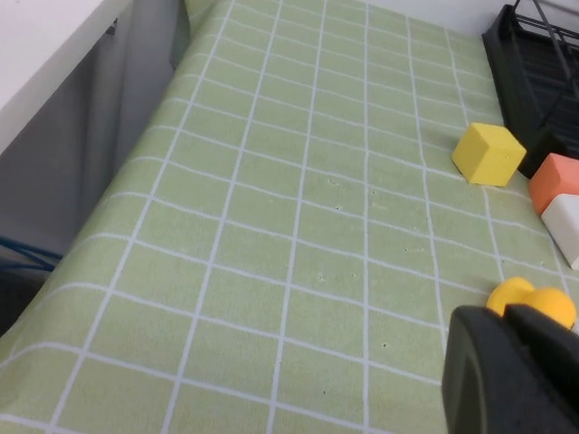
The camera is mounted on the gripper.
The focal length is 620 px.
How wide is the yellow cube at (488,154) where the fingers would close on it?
Close to 4.9 cm.
